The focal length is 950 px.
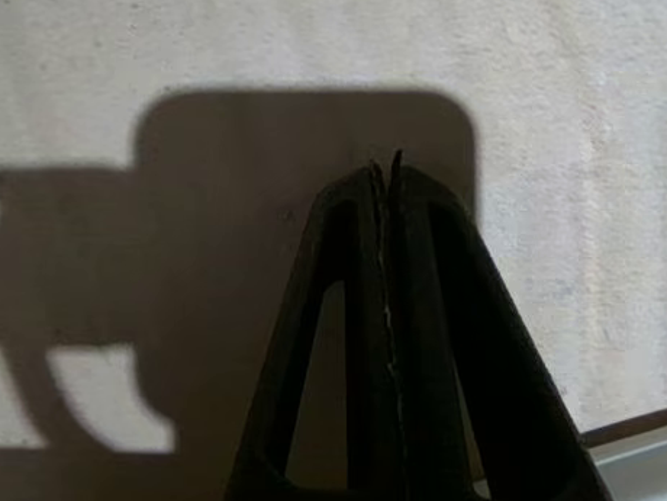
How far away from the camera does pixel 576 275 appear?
126mm

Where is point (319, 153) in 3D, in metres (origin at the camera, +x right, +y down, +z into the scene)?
(-0.002, -0.013, 0.127)

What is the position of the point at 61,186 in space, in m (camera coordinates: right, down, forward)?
(-0.037, -0.009, 0.127)

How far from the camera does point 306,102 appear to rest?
0.418 feet

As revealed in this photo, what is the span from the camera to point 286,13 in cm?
12.7

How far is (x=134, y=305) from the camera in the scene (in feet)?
0.416

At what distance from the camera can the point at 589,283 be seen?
126mm

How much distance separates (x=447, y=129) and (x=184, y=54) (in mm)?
37

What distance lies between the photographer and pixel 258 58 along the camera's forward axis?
127 millimetres

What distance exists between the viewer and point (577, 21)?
0.127 m

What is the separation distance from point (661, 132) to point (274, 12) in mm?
54

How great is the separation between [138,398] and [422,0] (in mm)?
66

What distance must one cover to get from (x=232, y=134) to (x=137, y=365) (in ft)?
0.110

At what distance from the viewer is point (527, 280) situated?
127 mm

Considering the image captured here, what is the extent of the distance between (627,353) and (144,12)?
7.9 cm

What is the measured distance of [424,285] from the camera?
0.336 ft

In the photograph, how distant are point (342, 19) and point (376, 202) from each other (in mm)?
27

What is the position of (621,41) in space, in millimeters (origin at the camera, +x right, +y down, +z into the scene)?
(38, -28, 127)
